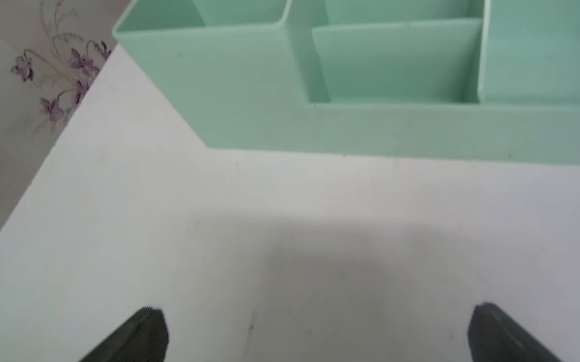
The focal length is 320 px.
- the point at (535, 89) camera depth: 6 inches.
- farther item, the point at (220, 15) vs the point at (542, 349): The point at (220, 15).
- nearer item, the point at (244, 77) vs the point at (85, 161): The point at (244, 77).
- the point at (492, 161) depth from viewpoint: 6 inches.
- the point at (351, 351) depth value: 6 inches.
